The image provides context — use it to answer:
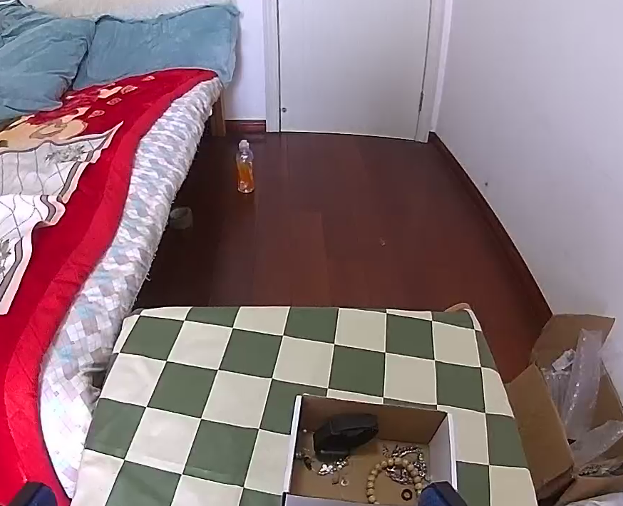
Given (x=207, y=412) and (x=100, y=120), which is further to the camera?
(x=100, y=120)

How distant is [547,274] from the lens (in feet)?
4.259

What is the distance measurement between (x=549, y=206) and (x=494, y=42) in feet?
2.537

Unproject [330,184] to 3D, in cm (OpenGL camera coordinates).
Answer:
(8.7, 29.9, -190.5)

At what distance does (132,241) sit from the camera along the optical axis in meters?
0.773

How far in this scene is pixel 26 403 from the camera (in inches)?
17.27

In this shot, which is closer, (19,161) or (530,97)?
(19,161)

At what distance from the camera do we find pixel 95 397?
1.665ft

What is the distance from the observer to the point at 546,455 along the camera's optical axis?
773mm

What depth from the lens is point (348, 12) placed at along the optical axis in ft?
6.516

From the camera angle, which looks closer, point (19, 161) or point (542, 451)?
point (542, 451)

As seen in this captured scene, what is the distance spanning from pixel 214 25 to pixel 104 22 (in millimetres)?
535

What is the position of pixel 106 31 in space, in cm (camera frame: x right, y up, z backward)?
(-88.2, 111.6, -173.1)

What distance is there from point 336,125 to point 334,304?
1.400 meters

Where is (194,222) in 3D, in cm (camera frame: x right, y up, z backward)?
(-42.7, 12.1, -159.6)

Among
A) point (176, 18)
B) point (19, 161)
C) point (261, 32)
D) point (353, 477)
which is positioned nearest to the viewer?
point (353, 477)

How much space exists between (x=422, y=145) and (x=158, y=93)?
4.994ft

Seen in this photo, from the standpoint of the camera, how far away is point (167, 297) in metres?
1.265

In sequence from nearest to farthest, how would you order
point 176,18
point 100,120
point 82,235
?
point 82,235 < point 100,120 < point 176,18

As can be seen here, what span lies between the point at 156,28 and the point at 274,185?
3.144ft

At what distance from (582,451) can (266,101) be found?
2103 millimetres

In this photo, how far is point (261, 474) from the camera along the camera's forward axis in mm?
432

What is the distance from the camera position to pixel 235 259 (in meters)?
1.434
